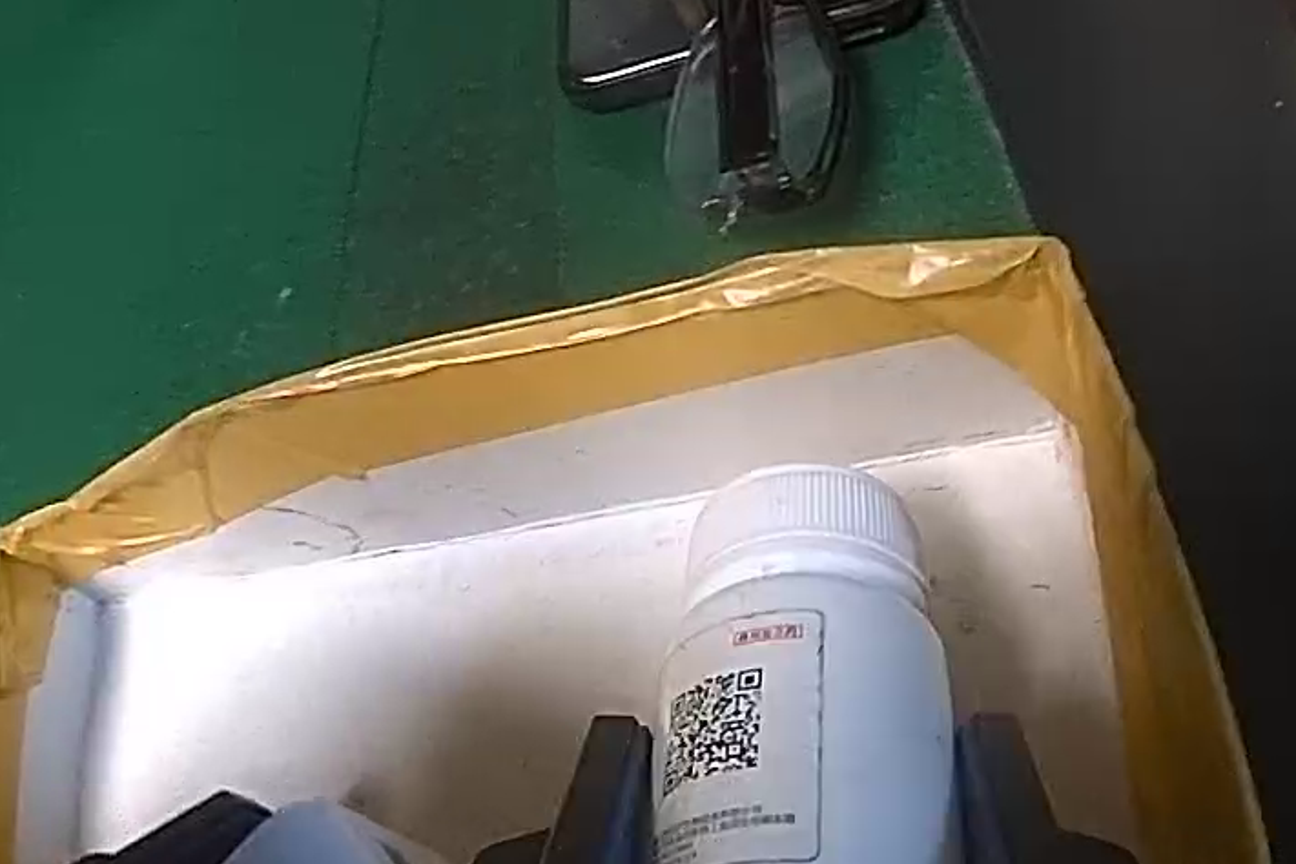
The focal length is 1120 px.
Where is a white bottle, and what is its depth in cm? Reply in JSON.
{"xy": [804, 853], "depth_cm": 10.5}
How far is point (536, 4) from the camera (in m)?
0.259
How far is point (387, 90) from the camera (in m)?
0.257
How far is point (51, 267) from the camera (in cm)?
26.3
